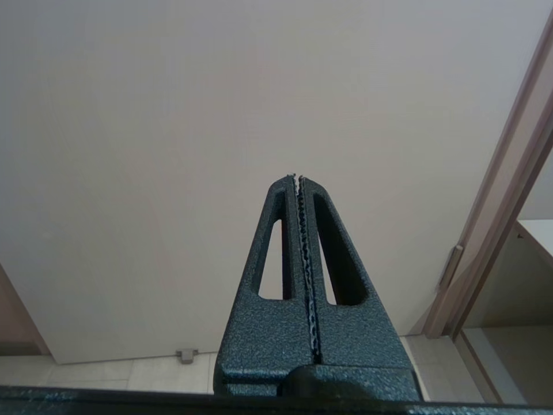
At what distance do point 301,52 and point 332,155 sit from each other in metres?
0.18

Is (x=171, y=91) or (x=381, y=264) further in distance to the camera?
(x=381, y=264)

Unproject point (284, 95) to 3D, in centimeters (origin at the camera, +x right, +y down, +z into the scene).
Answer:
(1.3, -16.9, 56.1)

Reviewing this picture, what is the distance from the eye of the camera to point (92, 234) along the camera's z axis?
678 millimetres

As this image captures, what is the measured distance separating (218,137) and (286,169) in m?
0.13

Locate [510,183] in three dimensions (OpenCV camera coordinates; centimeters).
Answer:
(42.4, -4.3, 67.5)

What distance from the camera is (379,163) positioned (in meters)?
0.65

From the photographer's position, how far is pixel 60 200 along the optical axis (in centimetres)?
62.9

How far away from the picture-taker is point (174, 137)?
0.58m

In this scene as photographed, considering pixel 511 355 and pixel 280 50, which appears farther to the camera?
pixel 511 355

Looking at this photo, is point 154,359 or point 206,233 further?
point 154,359

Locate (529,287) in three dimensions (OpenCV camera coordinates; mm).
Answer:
(561, 178, 822)

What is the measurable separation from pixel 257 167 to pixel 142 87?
221 mm

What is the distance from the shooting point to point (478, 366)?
852 mm

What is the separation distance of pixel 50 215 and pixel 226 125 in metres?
0.37

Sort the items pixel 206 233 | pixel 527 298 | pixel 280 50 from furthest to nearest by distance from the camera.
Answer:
pixel 527 298 → pixel 206 233 → pixel 280 50

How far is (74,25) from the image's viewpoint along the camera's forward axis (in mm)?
476

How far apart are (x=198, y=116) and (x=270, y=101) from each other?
0.11 m

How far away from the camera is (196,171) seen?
2.040 ft

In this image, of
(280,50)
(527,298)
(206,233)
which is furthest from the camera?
(527,298)

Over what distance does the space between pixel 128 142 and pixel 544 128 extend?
679 mm

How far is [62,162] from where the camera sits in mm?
588

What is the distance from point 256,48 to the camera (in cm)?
51.8
